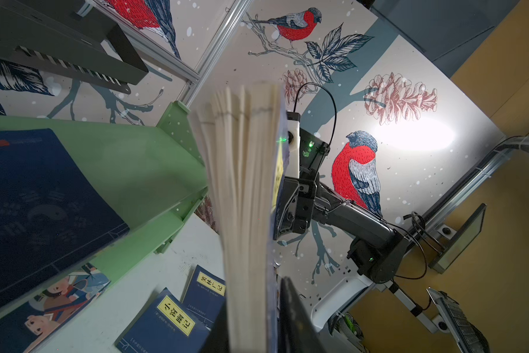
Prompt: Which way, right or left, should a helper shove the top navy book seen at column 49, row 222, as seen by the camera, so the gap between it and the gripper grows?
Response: left

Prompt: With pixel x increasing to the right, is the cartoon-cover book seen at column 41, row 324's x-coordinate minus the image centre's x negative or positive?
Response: negative

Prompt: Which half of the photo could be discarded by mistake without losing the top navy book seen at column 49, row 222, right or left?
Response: right

